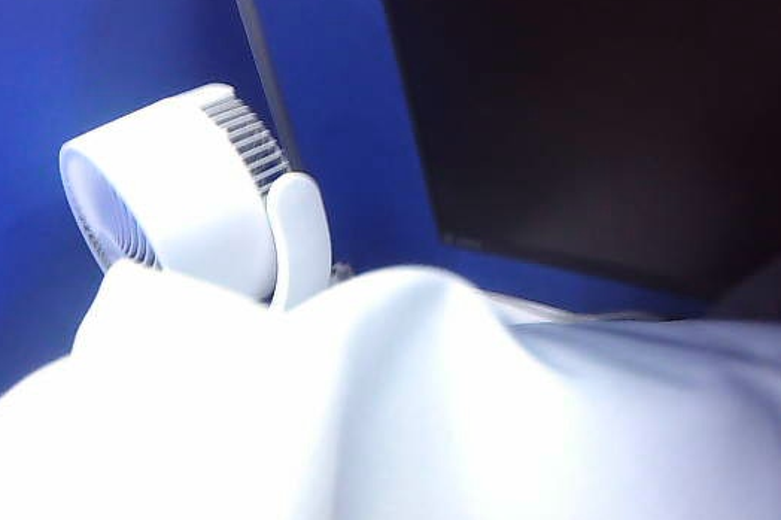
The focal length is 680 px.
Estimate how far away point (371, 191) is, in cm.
76.3
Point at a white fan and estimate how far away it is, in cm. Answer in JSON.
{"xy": [185, 186], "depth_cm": 53.5}
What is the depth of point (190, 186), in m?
0.536
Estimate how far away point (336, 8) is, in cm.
66.4
